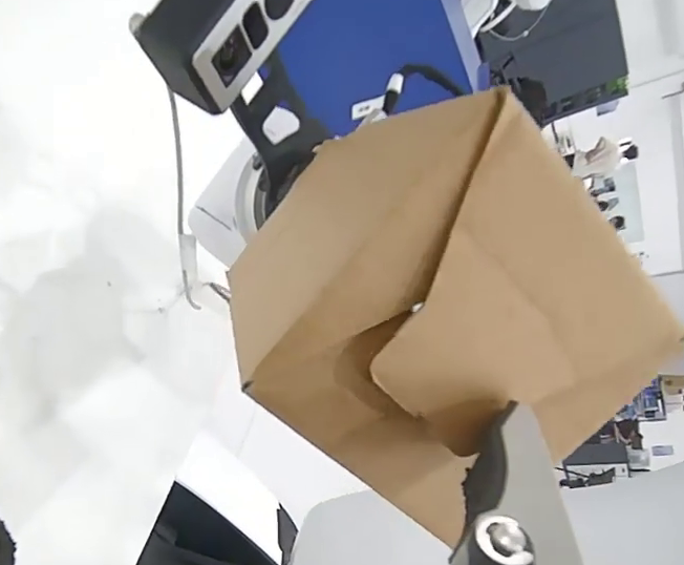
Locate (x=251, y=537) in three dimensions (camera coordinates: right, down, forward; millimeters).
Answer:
(-164, 484, 889)

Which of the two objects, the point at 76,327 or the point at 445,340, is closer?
the point at 445,340

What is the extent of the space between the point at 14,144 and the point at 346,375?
1.087 feet

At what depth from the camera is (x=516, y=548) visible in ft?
0.267

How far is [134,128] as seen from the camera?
0.444 m

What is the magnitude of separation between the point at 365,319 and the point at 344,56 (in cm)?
118.0

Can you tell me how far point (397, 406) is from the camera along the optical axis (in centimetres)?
12.6

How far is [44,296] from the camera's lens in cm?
32.0

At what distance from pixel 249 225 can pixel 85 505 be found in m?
0.219

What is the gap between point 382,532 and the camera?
0.454m

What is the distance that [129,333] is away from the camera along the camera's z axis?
378 mm

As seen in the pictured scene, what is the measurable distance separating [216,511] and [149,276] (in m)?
0.582

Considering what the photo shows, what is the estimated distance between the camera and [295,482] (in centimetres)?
180.3

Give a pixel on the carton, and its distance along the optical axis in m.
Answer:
(454, 289), 0.119 m

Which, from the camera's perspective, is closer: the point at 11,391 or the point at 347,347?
the point at 347,347

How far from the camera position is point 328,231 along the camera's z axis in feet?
0.450

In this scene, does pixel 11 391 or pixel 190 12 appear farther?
pixel 11 391

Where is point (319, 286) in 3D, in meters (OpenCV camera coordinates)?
(-0.005, 0.001, 0.118)
